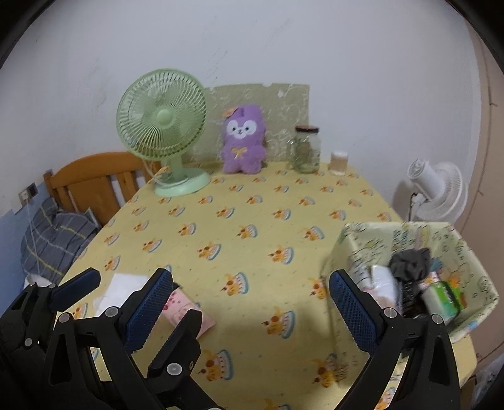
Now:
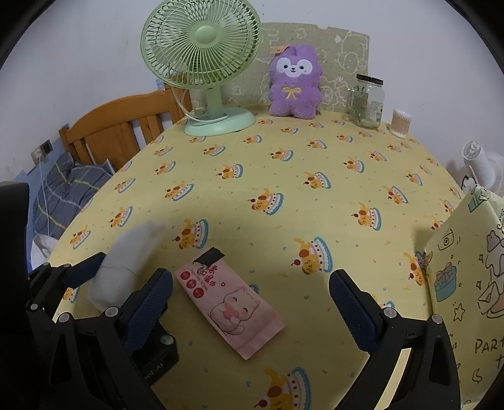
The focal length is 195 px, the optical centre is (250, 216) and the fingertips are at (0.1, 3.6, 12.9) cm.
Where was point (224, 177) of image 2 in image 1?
[182, 234]
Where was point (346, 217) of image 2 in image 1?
[264, 257]
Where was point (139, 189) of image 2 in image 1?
[123, 243]
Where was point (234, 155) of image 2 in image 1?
[191, 214]
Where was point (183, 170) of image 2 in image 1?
[154, 228]
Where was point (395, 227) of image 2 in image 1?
[304, 260]
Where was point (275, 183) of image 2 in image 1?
[217, 237]
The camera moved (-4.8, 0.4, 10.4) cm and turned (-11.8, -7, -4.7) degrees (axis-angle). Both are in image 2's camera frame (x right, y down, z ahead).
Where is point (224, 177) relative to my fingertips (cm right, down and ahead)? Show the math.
Match in image 1: (182, 234)
Lens distortion: too large to triangulate
Depth ≈ 25.3 cm
Right of the camera = (x − centre x) × depth ÷ focal length = (224 − 250) × 25.3 ÷ 195 = -3.4 cm
Down from the camera = (y − centre y) × depth ÷ focal length = (177 − 216) × 25.3 ÷ 195 = -5.1 cm
Offset = (right, down, depth) − fingertips = (-3.4, -5.1, 25.3) − (0.1, 3.6, 12.9) = (-3.5, -8.7, 12.4) cm
If I closed now, would that point be between the fingertips? no
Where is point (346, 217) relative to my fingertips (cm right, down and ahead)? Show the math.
Match in image 1: (264, 257)
Lens distortion: too large to triangulate
Depth ≈ 18.8 cm
Right of the camera ≈ 10.2 cm
Down from the camera ≈ 0.1 cm
Offset = (right, down, depth) − fingertips = (10.2, 0.1, 18.8) − (0.1, 3.6, 12.9) = (10.1, -3.5, 5.9) cm
If I closed now, would that point be between the fingertips? no
